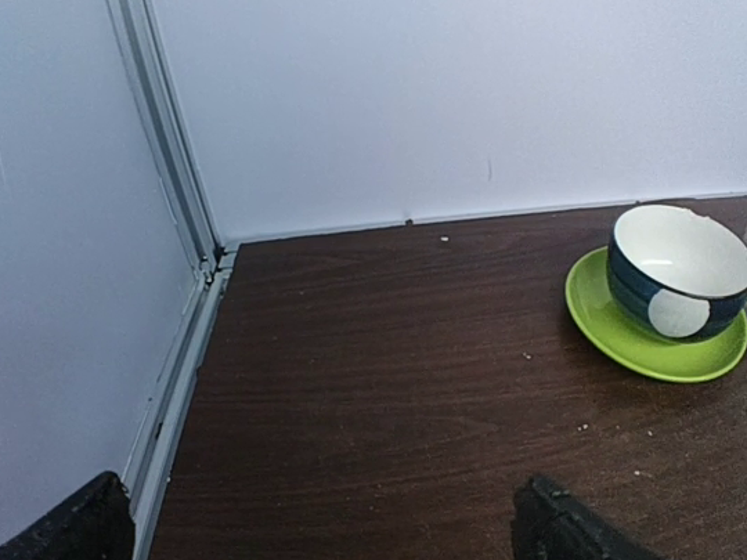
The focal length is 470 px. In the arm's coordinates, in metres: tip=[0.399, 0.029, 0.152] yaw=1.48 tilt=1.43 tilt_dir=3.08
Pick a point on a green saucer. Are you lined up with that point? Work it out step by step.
Green saucer: pixel (667, 361)
Where the gripper would land if it went straight down: below the image
Offset right in the image ≈ 0.210 m
Offset up in the image ≈ 0.126 m
Image right, in the arm's axes = (cos(yaw), sin(yaw)) = (cos(1.48), sin(1.48)) = (0.091, 0.996)
Image up, in the arm's axes = (-sin(yaw), cos(yaw)) = (-0.996, 0.091)
Move = offset right × image right + offset up × image up = 0.210 × (0.091, 0.996) + 0.126 × (-0.996, 0.091) = (-0.106, 0.221) m
New position = tip + move = (0.399, 0.029) + (-0.106, 0.221) = (0.293, 0.250) m
Length of the move = √((-0.106)² + 0.221²) = 0.245 m
Lined up (within 0.02 m)? 0.245 ≥ 0.02, so no
